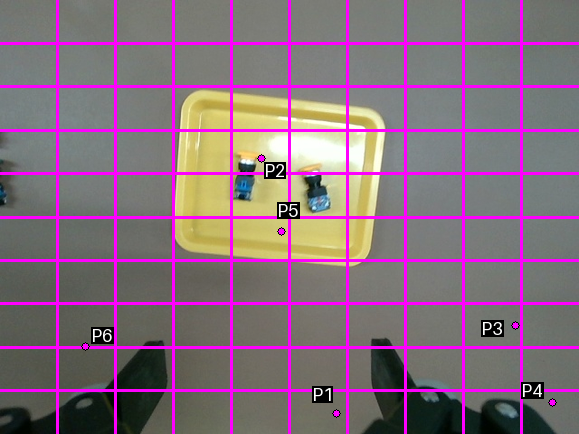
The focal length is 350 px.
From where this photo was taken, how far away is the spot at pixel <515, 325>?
Approximately 64 cm.
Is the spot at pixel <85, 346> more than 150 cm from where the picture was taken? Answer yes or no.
No.
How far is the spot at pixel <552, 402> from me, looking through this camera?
Approximately 66 cm.
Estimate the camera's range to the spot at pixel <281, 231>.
Approximately 61 cm.
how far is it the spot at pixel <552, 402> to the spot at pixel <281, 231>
Approximately 61 cm.
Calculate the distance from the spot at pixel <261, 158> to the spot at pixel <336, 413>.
Approximately 49 cm.
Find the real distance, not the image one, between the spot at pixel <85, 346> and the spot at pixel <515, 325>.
Approximately 79 cm.
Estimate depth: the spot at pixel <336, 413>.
Approximately 65 cm.
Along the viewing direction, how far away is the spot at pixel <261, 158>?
Approximately 60 cm.
